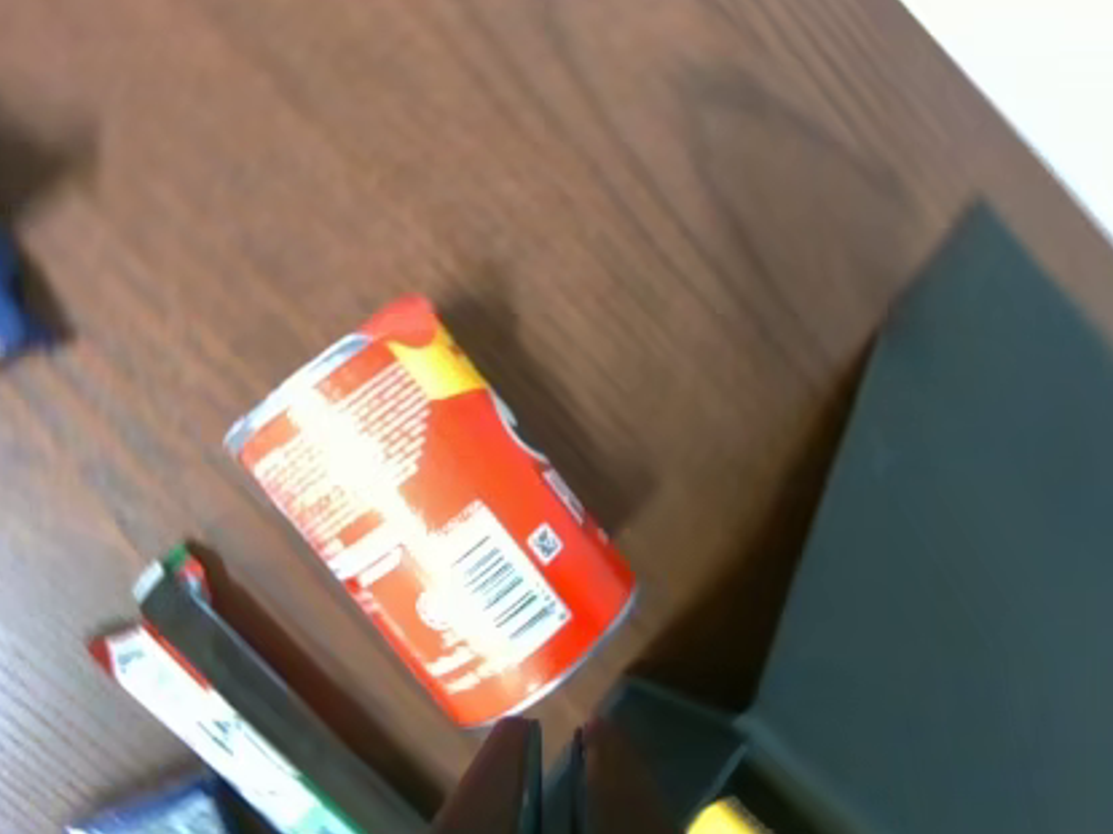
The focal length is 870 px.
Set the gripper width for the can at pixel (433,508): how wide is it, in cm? The breadth of the can at pixel (433,508) is about 6.1 cm.
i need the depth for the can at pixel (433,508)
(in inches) The camera sees the can at pixel (433,508) at a depth of 8.6 in.
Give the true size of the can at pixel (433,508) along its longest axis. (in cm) From one end to the other, the can at pixel (433,508) is roughly 10.1 cm.
